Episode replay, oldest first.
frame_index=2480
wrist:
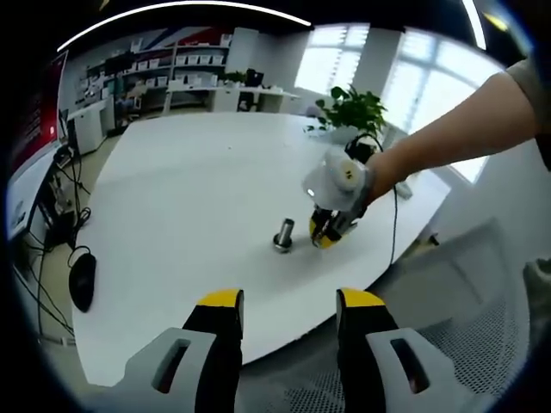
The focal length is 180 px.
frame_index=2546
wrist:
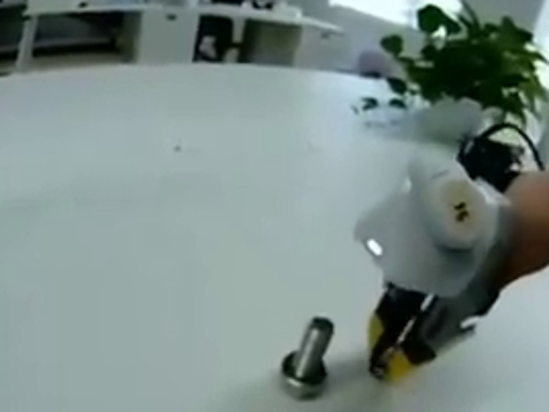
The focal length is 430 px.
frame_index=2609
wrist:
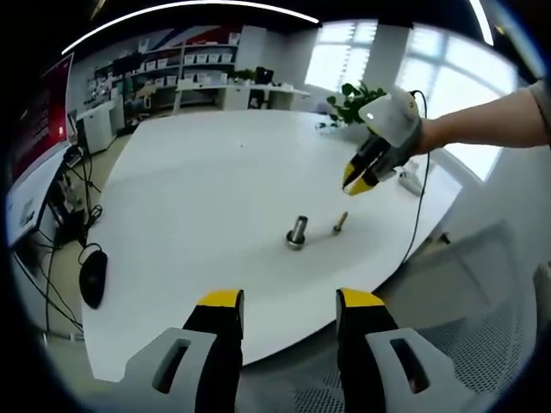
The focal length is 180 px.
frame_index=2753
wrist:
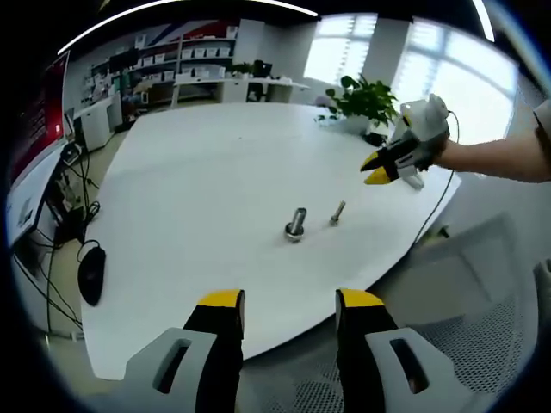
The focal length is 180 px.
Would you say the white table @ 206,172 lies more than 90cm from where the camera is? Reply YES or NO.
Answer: NO
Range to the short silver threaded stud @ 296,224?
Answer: 30.5cm
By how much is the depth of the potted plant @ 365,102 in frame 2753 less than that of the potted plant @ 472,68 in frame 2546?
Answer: 11.6cm
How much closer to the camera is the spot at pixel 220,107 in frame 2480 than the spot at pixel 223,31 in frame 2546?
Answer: 157.2cm
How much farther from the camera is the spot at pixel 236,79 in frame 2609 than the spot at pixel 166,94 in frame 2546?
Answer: 192.4cm
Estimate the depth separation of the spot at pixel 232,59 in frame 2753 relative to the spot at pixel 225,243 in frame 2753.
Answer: 339.3cm
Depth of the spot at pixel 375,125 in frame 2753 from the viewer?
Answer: 94.0cm
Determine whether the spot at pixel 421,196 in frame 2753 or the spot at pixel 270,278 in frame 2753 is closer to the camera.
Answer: the spot at pixel 270,278 in frame 2753
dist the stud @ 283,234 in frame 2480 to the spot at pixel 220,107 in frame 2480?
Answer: 303.6cm
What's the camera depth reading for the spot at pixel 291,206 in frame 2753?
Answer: 39.4cm
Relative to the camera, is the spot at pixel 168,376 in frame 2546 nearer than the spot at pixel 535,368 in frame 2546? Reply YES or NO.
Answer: YES
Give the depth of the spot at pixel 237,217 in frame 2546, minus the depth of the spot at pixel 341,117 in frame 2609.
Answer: -34.2cm
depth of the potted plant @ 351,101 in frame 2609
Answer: 85.2cm
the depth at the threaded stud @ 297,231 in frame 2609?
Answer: 30.8cm
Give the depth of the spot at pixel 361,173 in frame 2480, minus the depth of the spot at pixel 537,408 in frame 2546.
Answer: -12.7cm
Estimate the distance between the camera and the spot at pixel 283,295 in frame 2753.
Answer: 25.3cm
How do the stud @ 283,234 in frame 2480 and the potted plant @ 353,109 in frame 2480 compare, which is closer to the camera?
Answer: the stud
